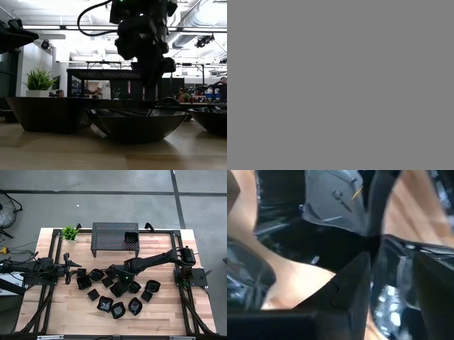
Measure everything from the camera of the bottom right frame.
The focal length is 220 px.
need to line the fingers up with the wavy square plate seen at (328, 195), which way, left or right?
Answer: Left.
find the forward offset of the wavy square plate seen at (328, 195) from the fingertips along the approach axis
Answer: 4.9 centimeters.
